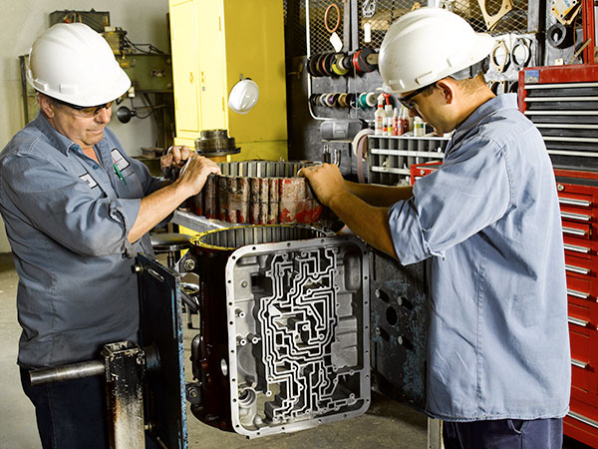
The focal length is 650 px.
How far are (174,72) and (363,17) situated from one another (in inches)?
72.4

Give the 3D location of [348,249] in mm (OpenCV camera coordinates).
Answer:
(112, 58, 1470)

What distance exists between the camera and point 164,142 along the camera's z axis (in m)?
5.99

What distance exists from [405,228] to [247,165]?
73 cm

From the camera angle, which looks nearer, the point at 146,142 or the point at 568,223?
the point at 568,223

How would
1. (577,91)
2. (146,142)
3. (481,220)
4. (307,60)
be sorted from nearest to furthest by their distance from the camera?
1. (481,220)
2. (577,91)
3. (307,60)
4. (146,142)

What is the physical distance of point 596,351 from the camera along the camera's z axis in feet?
7.14

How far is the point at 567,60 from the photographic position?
8.63 feet

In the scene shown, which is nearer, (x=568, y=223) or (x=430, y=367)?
(x=430, y=367)

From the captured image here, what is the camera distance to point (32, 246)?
143 cm

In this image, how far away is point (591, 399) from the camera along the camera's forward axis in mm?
2229

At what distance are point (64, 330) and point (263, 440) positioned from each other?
1.33m

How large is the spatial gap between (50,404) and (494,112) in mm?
1173

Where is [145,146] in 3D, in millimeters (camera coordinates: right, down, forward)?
(-1448, -736, 6066)

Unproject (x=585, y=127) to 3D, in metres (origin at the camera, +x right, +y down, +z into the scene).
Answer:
(0.96, -0.33, 2.16)

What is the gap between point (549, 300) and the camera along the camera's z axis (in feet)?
4.22

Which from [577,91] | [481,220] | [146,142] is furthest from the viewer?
[146,142]

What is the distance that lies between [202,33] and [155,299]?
3.48 metres

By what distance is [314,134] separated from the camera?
4.42 metres

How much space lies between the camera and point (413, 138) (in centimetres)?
310

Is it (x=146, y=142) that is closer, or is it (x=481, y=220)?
(x=481, y=220)

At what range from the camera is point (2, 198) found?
143cm

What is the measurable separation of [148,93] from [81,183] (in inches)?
183
